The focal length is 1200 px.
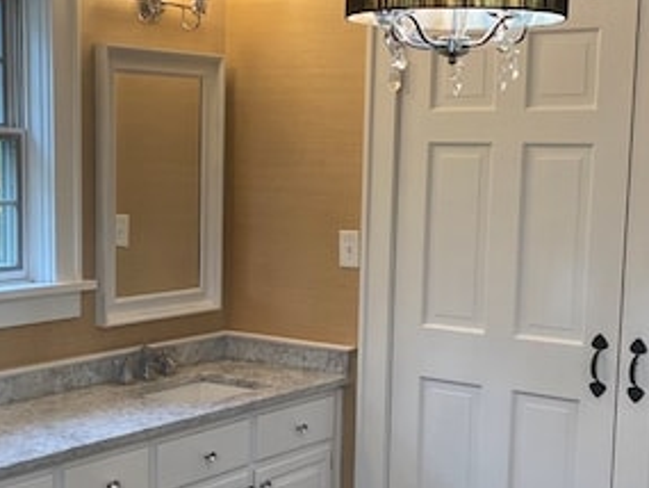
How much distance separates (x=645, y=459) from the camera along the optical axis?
12.4 ft

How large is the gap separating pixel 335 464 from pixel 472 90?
1.41 metres

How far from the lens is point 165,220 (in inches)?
168

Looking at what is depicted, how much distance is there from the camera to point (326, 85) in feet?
14.1

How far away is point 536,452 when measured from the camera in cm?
396

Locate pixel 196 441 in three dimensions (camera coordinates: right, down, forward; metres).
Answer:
(-0.39, 0.61, 3.65)

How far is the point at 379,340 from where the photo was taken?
4236mm

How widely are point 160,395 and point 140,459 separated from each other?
0.59m

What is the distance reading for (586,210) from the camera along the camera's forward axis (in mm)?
3835

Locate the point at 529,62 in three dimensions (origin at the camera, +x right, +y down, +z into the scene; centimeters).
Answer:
(64, -57, 390)

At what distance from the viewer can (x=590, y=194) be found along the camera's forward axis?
12.5ft

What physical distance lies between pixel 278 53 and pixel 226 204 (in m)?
0.60

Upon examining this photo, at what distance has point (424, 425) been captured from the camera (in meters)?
4.18

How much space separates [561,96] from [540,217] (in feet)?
1.25

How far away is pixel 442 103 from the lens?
4078 millimetres

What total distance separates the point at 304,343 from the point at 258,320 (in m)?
0.23

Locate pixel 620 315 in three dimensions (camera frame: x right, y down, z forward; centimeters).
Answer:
(91, 23, 379)

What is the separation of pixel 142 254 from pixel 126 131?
1.42ft
